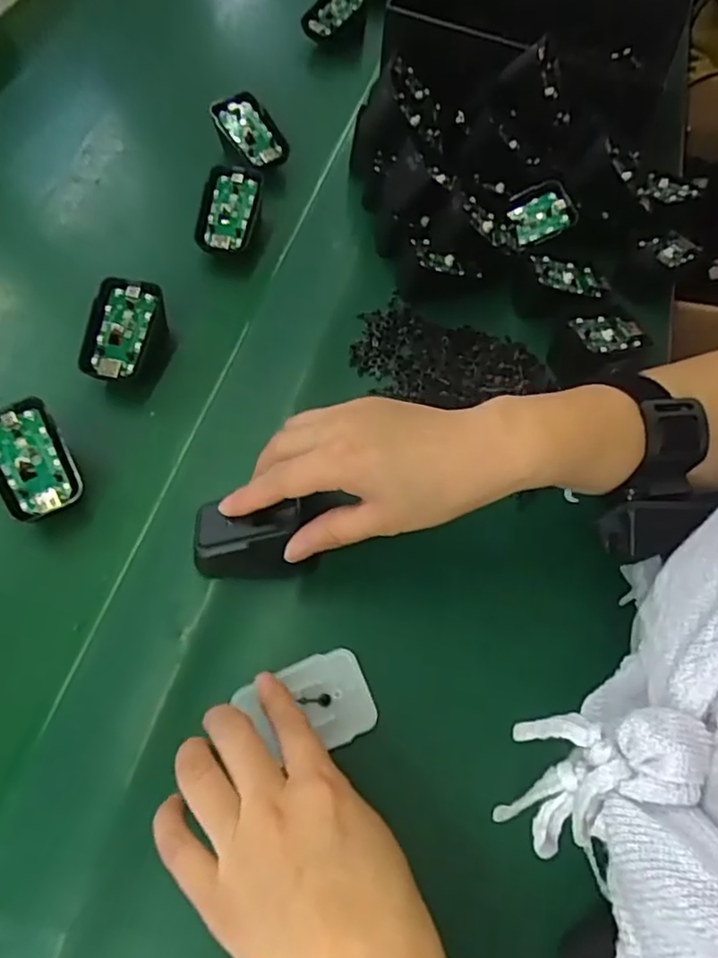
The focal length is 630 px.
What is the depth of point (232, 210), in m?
0.481
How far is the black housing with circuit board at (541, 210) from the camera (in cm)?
48.8
